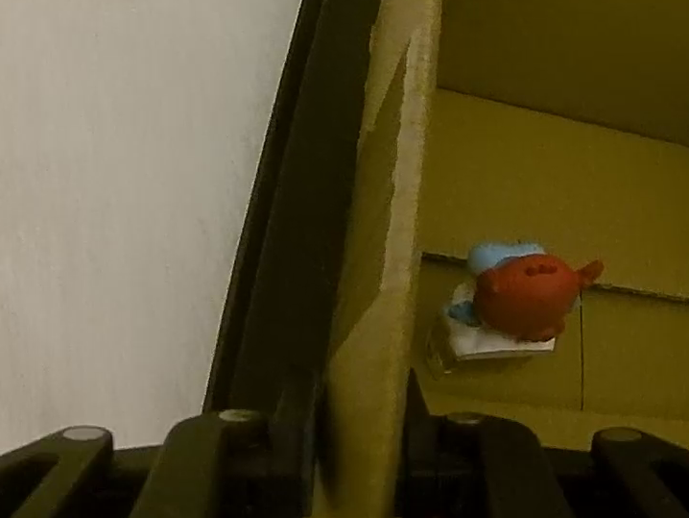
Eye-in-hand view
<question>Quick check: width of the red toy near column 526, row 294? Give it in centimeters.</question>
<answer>2.5 cm</answer>
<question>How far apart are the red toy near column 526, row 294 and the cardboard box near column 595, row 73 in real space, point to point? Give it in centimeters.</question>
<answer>10.1 cm</answer>
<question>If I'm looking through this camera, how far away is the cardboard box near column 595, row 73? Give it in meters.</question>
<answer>0.234 m</answer>
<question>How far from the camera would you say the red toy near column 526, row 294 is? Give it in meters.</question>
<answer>0.171 m</answer>
